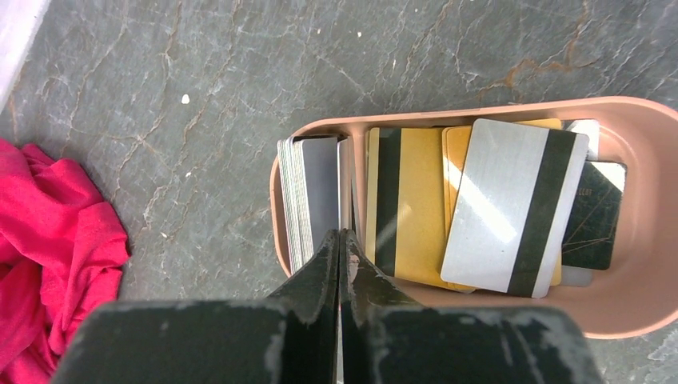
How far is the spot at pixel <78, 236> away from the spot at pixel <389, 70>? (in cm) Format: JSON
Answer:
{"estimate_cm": 27.1}
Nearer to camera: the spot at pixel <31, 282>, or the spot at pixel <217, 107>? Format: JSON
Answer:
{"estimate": "spot at pixel <217, 107>"}
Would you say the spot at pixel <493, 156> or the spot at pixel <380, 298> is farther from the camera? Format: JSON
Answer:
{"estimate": "spot at pixel <493, 156>"}
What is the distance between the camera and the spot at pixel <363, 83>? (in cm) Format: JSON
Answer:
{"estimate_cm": 20.5}
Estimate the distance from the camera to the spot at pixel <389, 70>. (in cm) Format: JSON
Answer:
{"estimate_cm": 19.9}
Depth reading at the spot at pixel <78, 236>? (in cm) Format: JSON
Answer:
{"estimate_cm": 27.4}
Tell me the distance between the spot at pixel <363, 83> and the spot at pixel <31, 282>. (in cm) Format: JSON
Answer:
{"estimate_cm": 32.8}
